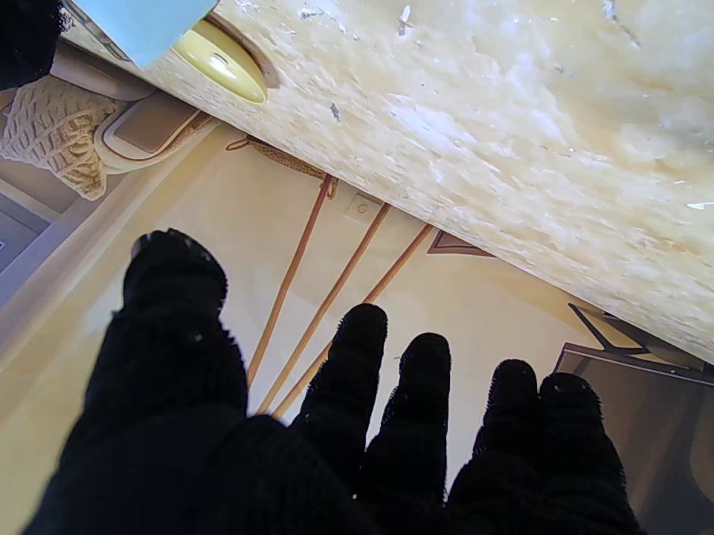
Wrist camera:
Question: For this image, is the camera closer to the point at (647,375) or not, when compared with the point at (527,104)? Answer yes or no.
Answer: No

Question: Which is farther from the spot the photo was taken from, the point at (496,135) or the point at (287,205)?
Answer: The point at (287,205)

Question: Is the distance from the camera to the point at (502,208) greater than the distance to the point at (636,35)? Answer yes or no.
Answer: Yes

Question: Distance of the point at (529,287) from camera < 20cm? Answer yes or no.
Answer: No

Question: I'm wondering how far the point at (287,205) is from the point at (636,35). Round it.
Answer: 55cm

